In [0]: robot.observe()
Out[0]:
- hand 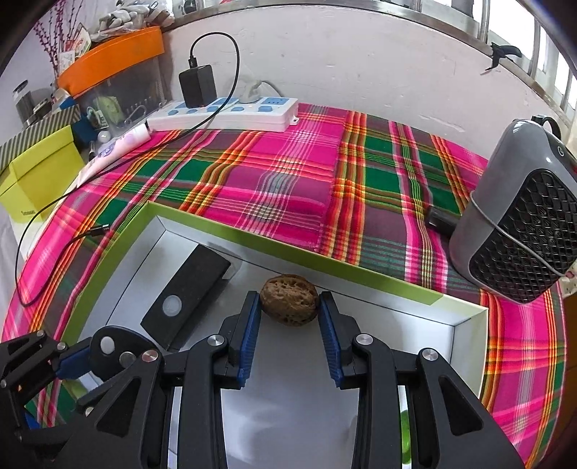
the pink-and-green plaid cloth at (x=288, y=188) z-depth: 191 millimetres
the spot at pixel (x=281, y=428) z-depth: 89 millimetres
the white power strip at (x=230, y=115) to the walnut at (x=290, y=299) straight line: 256 millimetres
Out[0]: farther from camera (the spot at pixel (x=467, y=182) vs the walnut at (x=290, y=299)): the spot at pixel (x=467, y=182)
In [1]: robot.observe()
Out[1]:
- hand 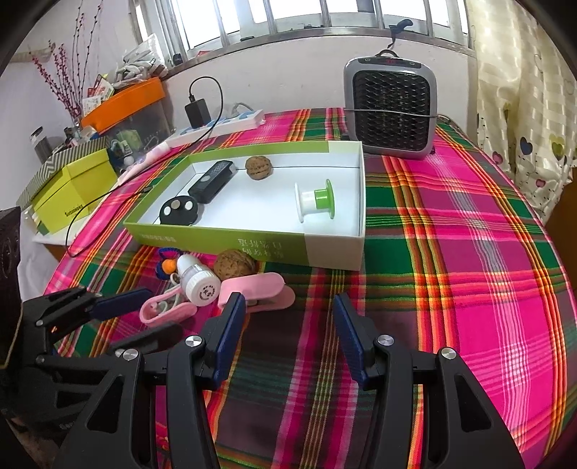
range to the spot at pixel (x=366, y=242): 168 millimetres
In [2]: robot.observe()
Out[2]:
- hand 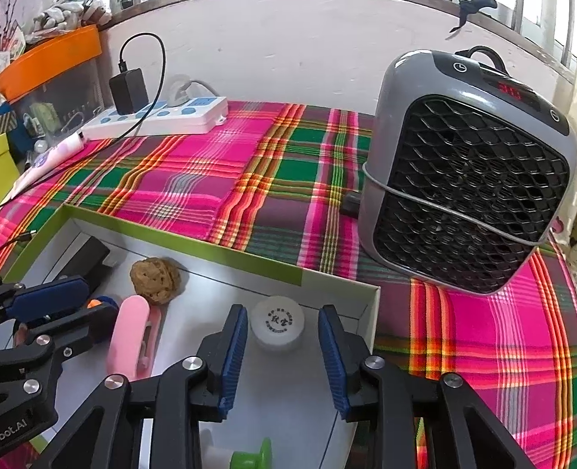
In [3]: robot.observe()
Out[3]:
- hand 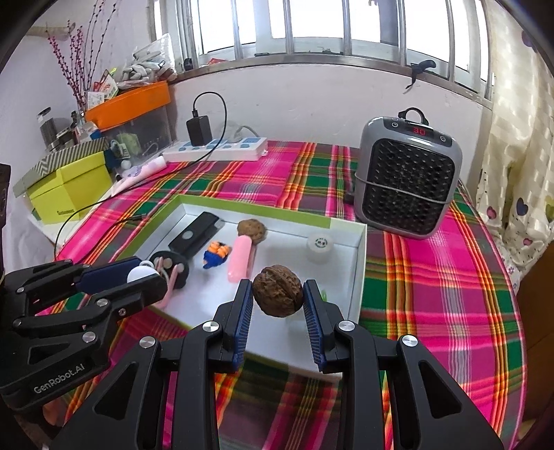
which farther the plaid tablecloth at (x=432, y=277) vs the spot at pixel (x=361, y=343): the plaid tablecloth at (x=432, y=277)
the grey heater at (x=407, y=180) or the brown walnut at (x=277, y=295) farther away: the grey heater
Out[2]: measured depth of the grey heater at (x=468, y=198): 103 millimetres
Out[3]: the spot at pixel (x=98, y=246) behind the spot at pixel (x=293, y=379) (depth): 123 millimetres
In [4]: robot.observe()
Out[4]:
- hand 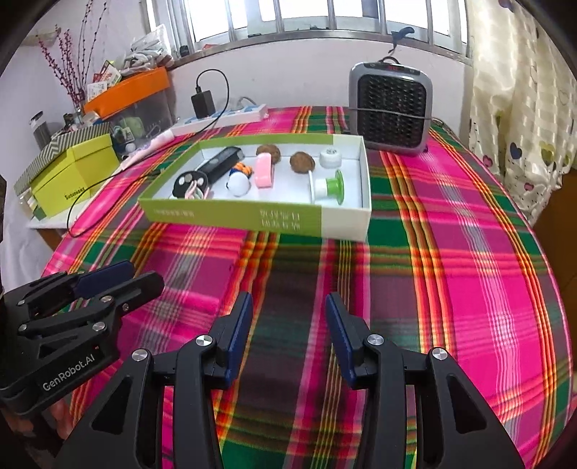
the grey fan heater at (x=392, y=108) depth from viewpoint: 226 millimetres
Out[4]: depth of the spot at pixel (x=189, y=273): 175 millimetres
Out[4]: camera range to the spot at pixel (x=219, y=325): 89 millimetres
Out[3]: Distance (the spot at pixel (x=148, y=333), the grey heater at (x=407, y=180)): 295 millimetres
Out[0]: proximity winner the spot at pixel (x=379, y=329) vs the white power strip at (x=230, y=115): the spot at pixel (x=379, y=329)
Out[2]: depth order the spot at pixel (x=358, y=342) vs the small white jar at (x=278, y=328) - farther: the small white jar at (x=278, y=328)
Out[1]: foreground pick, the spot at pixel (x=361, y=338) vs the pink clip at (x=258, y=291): the spot at pixel (x=361, y=338)
